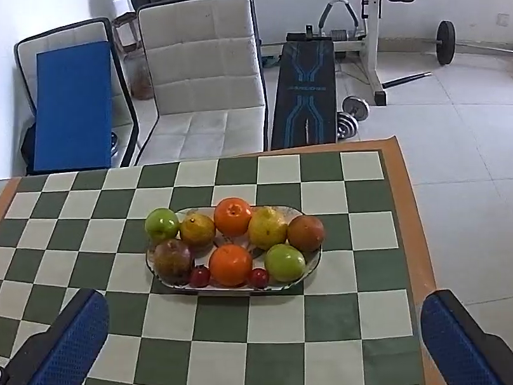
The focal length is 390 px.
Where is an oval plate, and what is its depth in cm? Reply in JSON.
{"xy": [207, 210], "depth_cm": 67.2}
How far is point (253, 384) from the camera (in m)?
0.48
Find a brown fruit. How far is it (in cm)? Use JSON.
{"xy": [306, 233], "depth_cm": 57.0}
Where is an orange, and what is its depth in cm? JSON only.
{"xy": [228, 262], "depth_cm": 56.1}
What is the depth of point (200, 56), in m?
1.31
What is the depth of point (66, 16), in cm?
159.3
